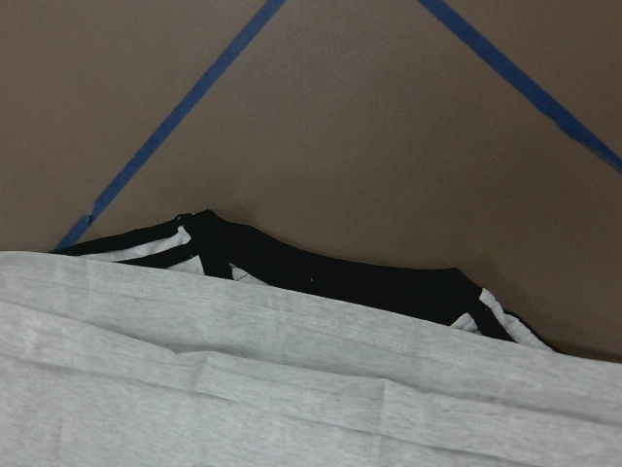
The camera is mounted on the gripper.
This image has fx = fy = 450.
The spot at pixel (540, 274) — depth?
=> 26 cm
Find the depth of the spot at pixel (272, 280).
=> 29 cm
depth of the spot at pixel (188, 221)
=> 31 cm
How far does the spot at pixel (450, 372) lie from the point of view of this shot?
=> 27 cm
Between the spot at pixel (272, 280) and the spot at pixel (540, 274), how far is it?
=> 16 cm
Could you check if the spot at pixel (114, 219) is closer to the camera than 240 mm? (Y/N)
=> N
